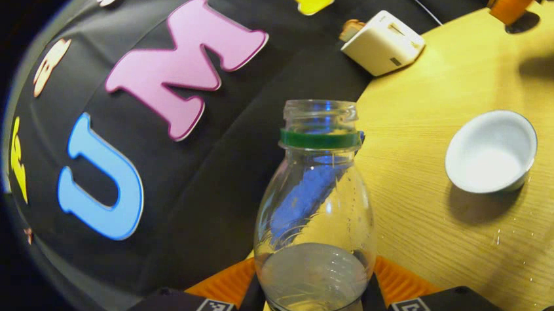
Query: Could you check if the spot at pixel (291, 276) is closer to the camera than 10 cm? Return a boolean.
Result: true
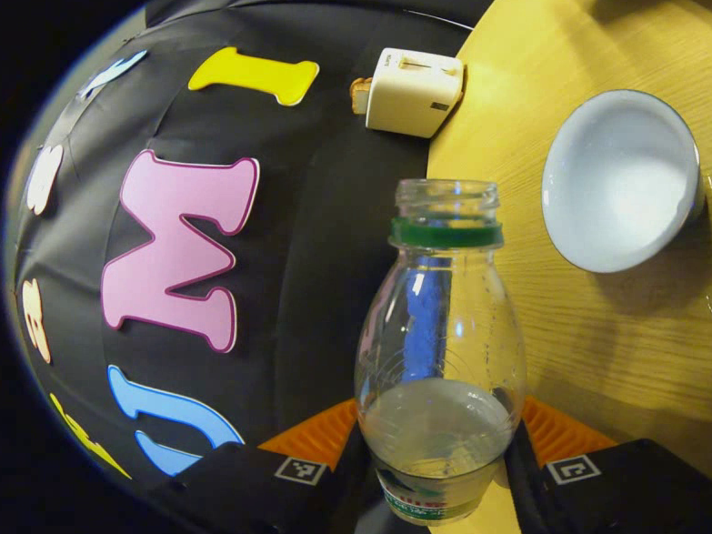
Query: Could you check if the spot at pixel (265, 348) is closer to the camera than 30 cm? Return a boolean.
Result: false
